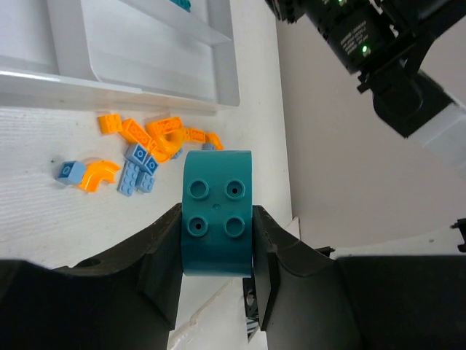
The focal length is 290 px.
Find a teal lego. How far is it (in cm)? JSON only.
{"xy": [217, 179], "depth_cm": 13.2}
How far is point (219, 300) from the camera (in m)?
0.420
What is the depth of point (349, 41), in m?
0.297
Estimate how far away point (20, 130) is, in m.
0.196
